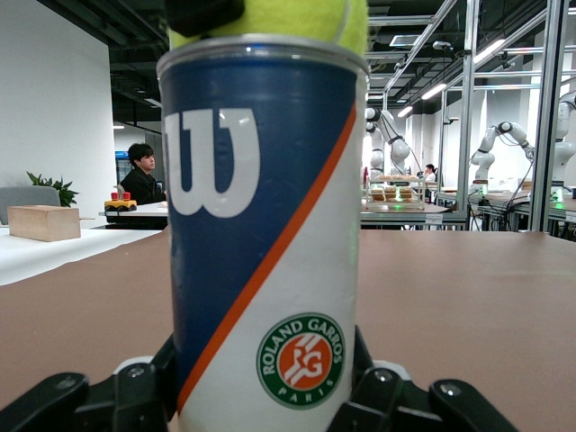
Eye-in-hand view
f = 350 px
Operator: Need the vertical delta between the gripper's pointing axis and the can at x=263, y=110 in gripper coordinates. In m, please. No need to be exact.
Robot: 0.10 meters up
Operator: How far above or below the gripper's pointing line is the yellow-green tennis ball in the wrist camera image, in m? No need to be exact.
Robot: 0.12 meters up
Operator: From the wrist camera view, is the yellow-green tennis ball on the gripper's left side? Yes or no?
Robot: no
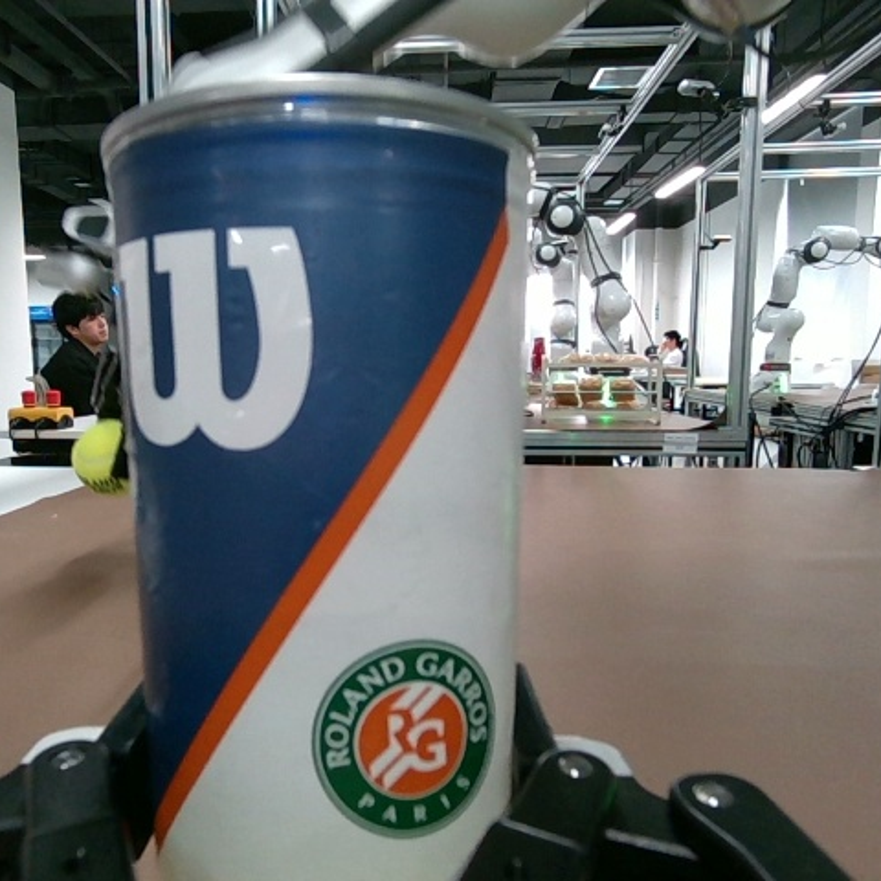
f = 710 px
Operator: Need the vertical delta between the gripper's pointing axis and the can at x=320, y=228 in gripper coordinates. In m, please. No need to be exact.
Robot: 0.10 meters up
